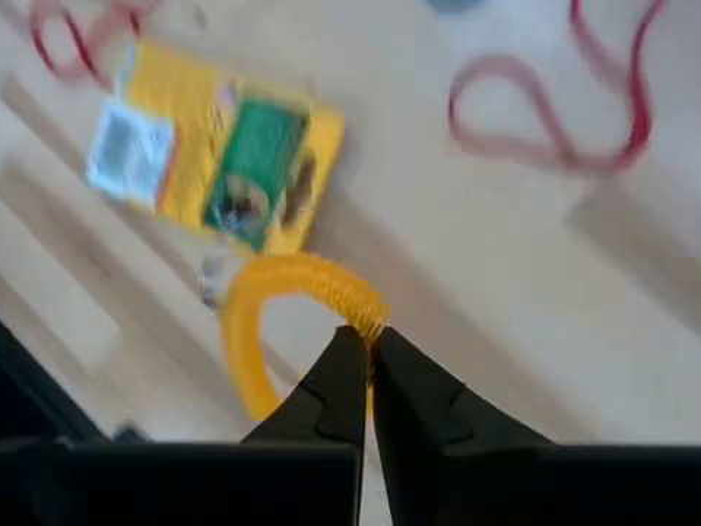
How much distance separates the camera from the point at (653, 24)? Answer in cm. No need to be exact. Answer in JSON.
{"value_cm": 18}
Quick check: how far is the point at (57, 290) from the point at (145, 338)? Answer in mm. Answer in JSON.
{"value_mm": 58}
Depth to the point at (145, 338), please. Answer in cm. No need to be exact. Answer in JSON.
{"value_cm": 24}
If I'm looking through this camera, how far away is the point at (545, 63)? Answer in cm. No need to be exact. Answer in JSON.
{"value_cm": 18}
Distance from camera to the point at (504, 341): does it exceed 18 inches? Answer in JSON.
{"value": false}
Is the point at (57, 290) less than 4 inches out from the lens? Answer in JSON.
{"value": false}
